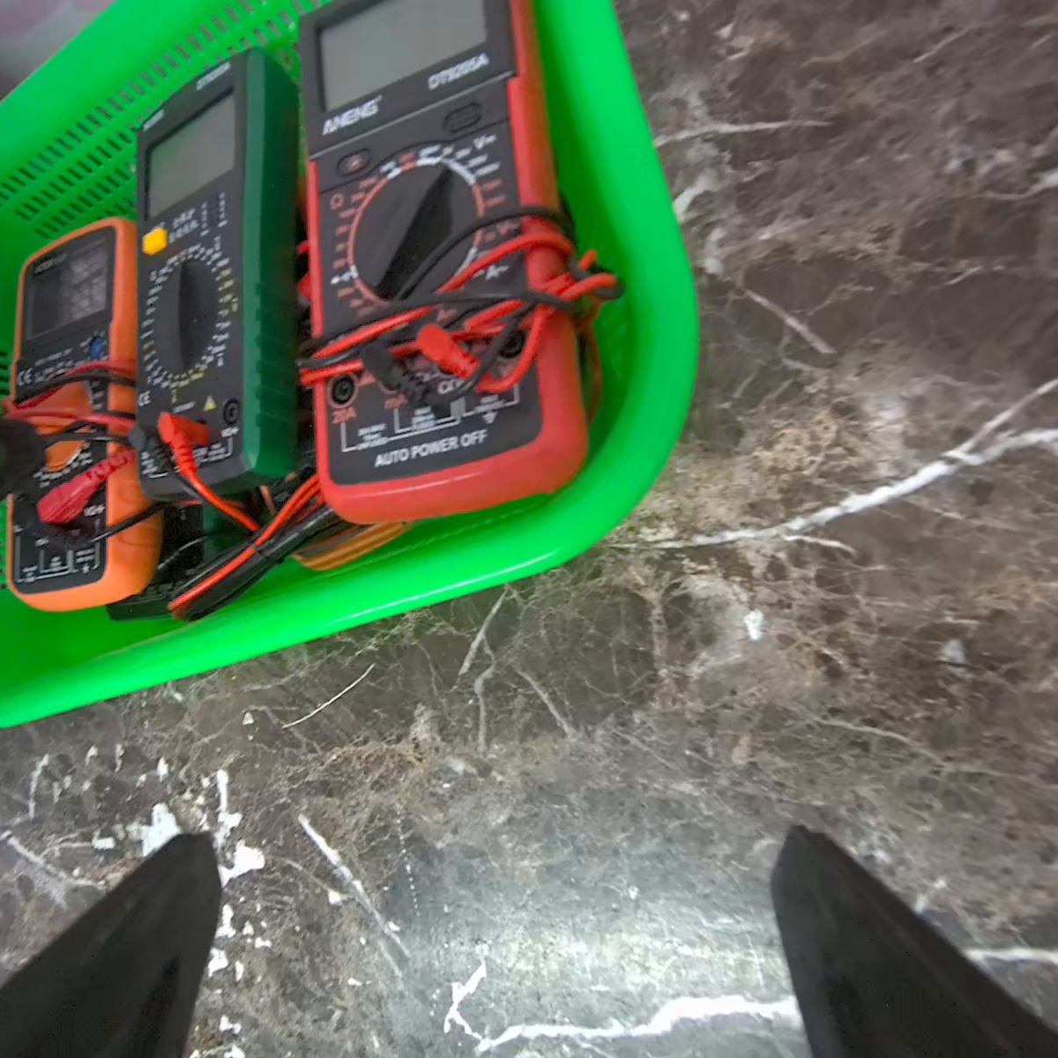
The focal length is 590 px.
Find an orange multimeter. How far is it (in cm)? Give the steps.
Pixel: (85, 519)
Opposite edges: (83, 228), (85, 608)
Size in the image = √((85 - 83)² + (608 - 228)²) = 380 px
Real size ≈ 17.3 cm
Distance = focal length · real size / size in the image = 590 · 17.3 / 380 = 26.9 cm
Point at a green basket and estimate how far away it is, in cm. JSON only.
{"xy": [38, 174], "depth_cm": 30.0}
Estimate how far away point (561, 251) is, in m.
0.18
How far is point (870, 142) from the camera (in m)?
0.24
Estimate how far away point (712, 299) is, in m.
0.26
